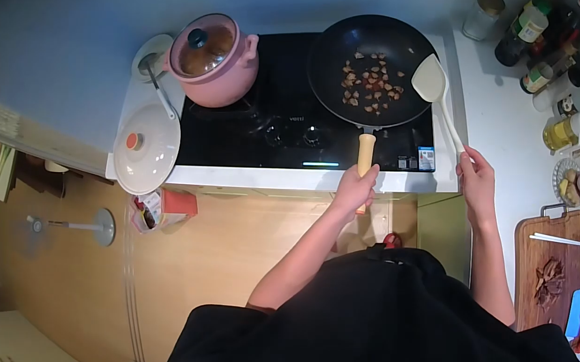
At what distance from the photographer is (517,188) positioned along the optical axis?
0.585 m

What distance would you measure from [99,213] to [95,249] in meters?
0.317

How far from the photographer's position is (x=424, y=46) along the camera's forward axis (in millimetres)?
601

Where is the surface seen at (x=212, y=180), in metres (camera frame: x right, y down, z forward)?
(-0.226, -0.001, 0.816)

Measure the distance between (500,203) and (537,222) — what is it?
0.384ft

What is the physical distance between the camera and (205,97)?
685mm

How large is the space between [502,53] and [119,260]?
2259 mm

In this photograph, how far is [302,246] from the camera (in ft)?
1.610

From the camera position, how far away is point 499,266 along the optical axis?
1.216 ft

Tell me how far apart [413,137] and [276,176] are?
1.268ft

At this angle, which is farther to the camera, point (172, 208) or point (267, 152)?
point (172, 208)

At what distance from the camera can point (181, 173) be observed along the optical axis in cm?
82.7

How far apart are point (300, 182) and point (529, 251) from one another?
64.3 cm

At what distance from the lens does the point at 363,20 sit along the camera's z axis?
2.159ft

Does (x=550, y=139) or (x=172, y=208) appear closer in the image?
(x=550, y=139)

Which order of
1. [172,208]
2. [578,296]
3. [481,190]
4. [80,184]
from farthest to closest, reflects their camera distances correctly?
[80,184] → [172,208] → [578,296] → [481,190]

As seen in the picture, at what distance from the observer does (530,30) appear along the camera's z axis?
45.1 cm

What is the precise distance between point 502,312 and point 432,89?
47.7cm

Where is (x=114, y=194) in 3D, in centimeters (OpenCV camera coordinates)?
(-119.0, 9.8, 168.0)

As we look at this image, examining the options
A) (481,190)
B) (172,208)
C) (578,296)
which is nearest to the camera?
(481,190)

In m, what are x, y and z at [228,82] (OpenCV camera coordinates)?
(-0.154, -0.234, 0.662)

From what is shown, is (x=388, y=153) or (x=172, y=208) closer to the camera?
(x=388, y=153)

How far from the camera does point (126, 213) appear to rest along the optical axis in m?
1.662
